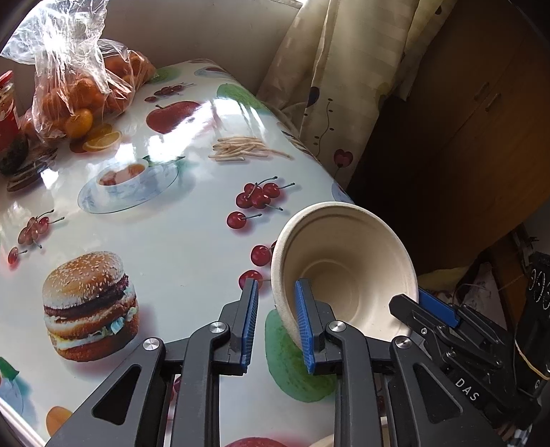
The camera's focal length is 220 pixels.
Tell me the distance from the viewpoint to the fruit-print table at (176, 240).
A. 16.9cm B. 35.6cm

A

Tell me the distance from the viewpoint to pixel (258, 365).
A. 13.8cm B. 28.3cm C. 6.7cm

A

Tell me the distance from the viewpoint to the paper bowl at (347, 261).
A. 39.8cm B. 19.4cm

B

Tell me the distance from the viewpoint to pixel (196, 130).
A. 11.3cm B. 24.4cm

B

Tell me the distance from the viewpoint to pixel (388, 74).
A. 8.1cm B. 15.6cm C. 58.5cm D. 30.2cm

D

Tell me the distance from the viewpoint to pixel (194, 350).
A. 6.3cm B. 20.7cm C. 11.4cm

A

